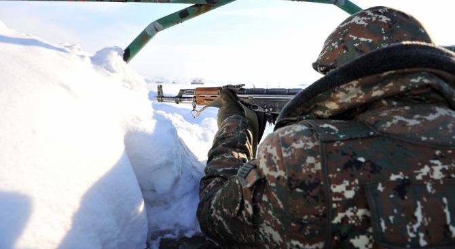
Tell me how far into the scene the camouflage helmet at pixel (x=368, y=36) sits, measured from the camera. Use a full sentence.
The photo places the camouflage helmet at pixel (x=368, y=36) at a depth of 3.0 feet.

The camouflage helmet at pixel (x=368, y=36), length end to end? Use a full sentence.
A ruler laid along the camouflage helmet at pixel (x=368, y=36) would read about 0.8 feet.

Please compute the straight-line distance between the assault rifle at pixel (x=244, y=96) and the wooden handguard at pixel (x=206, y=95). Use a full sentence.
A straight line from the assault rifle at pixel (x=244, y=96) to the wooden handguard at pixel (x=206, y=95) would be 0.8 feet long.

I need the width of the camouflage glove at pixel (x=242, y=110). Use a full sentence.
In reality, the camouflage glove at pixel (x=242, y=110) is 0.4 feet wide.

